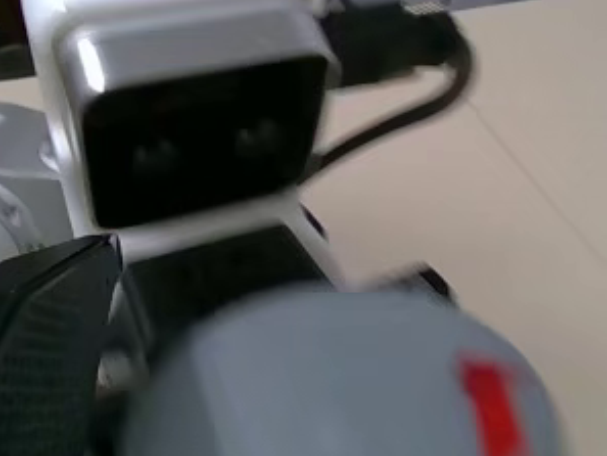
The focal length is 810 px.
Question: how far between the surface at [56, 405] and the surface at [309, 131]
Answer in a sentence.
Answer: The estimated distance from the surface at [309, 131] to the surface at [56, 405] is 2.9in.

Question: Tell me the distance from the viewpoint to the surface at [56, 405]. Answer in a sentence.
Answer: The distance between the lens and the surface at [56, 405] is 3.2in.

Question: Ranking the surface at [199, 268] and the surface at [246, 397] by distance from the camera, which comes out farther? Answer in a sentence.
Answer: Comparing the surface at [246, 397] and the surface at [199, 268], the more distant object is the surface at [199, 268].

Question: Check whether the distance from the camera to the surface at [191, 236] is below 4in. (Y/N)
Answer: N

